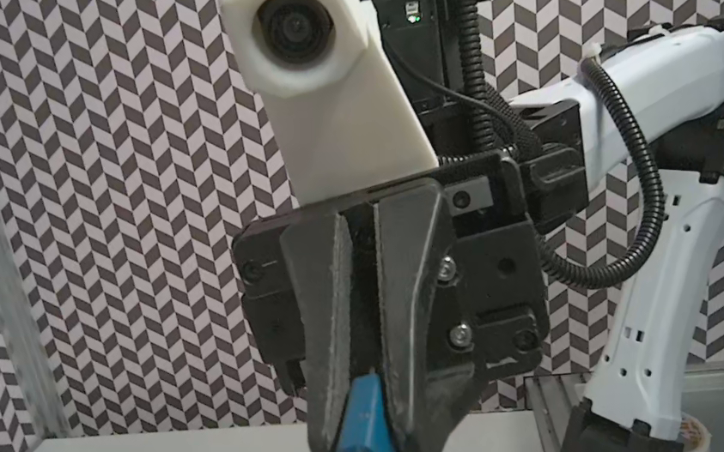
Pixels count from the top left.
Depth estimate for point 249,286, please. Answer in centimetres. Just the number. 19.8
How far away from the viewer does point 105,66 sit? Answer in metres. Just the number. 0.753
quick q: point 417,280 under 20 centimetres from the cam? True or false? true
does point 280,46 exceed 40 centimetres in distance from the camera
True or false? false
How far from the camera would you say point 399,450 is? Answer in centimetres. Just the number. 12.5
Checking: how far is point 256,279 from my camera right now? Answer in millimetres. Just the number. 197
